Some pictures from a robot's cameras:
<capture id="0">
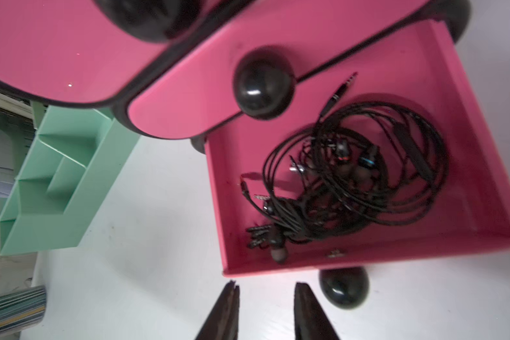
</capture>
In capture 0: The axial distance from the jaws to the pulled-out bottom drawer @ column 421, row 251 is 19 millimeters.
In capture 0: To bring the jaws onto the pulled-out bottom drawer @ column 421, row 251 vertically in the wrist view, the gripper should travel 5 millimeters up.
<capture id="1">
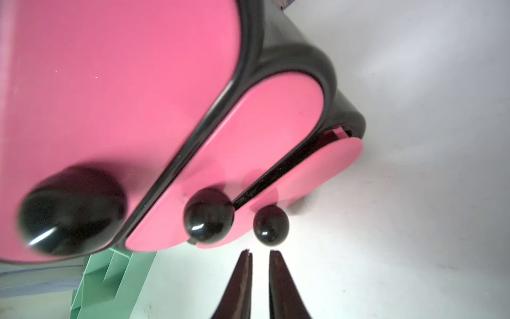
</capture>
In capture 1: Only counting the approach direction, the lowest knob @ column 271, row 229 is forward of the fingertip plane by 31 millimeters.
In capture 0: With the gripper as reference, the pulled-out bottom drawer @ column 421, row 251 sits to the right.
